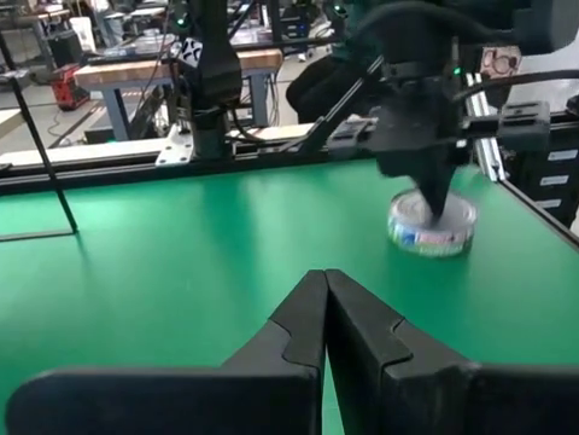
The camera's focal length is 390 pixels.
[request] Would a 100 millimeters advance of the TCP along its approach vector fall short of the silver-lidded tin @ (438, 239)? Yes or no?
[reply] yes
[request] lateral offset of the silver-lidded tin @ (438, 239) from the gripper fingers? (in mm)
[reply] 129 millimeters right
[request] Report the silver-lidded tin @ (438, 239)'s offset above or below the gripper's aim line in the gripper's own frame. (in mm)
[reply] 88 millimeters down
